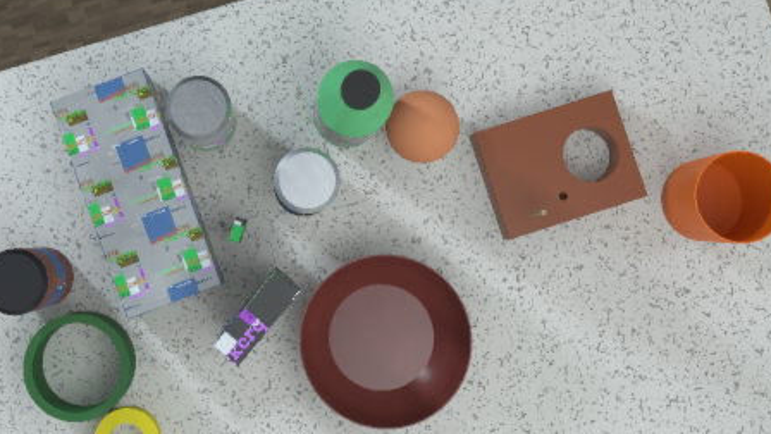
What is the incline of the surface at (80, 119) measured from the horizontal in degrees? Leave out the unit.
0
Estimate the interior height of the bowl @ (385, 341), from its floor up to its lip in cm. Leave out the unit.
4.3
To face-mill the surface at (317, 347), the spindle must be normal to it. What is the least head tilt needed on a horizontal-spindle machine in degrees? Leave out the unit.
42
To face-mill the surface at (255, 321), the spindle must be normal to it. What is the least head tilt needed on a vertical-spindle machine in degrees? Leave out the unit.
0
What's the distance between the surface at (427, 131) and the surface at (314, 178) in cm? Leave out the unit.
12.9
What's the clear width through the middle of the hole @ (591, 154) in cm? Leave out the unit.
4.9
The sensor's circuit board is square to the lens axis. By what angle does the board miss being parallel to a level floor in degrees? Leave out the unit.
5
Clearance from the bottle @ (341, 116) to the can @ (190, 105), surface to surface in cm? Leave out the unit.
6.9
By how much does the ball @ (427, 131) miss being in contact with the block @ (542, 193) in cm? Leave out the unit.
1.4
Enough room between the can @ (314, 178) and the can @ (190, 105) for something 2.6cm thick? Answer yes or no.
yes
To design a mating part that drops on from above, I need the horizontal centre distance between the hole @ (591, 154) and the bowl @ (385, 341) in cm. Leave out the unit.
24.5
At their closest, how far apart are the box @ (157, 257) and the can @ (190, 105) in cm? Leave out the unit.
0.8
